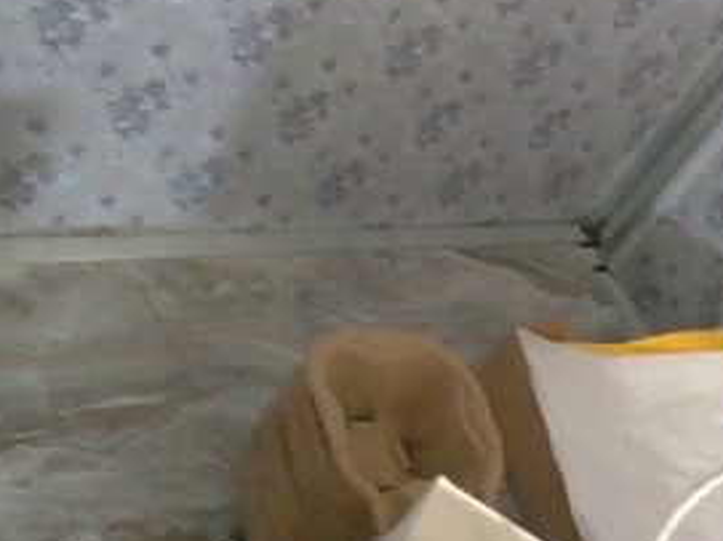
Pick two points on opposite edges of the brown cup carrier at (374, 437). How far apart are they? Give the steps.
Actual span ~ 14.1 cm
Edge pixels: (244, 518), (473, 377)
Span in pixels = sqrt((473 - 244)**2 + (518 - 377)**2) = 269 px
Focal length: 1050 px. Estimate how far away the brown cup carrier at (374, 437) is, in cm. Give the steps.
Distance from the camera = focal length * actual span / span in pixels = 1050 * 14.1 / 269 = 55.0 cm
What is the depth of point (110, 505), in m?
0.573
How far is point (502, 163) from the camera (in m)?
0.879
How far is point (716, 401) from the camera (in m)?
0.792
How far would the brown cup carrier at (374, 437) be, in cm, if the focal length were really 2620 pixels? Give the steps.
Distance from the camera = focal length * actual span / span in pixels = 2620 * 14.1 / 269 = 137.3 cm
